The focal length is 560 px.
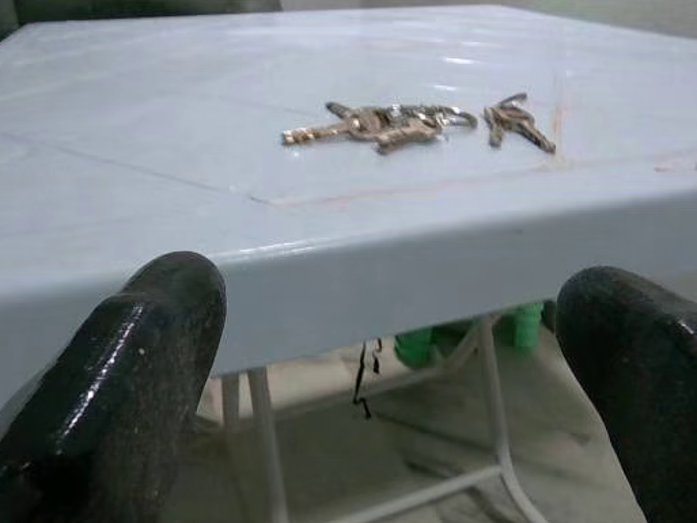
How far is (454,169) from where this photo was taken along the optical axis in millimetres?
244

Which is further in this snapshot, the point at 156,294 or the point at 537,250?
the point at 537,250

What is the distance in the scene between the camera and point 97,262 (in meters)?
0.167

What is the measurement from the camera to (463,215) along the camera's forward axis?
0.201 meters

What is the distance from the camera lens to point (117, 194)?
217 millimetres

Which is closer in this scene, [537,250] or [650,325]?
[650,325]

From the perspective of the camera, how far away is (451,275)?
0.657 ft

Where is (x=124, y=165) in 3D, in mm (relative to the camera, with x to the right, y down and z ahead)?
(-101, -44, 248)

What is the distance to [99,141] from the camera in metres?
0.280

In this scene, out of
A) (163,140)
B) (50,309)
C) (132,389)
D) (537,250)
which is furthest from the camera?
(163,140)

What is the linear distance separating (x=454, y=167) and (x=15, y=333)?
17.9cm

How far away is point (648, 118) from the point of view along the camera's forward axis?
0.316 meters

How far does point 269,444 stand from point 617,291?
0.674 meters

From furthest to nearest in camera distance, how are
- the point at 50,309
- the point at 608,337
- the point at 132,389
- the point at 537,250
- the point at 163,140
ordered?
the point at 163,140 > the point at 537,250 > the point at 50,309 > the point at 608,337 > the point at 132,389

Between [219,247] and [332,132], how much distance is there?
12.7 centimetres

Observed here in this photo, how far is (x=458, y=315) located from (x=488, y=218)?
0.038m

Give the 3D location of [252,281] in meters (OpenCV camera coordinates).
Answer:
(-0.030, 0.006, 0.174)

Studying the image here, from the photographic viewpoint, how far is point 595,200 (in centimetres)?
21.4

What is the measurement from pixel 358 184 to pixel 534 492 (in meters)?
0.875

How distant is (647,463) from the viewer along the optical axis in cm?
7.7

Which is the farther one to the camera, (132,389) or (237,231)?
(237,231)

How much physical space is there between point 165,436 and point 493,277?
0.155 metres

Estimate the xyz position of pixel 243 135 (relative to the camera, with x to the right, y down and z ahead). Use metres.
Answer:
(-0.055, -0.067, 0.289)
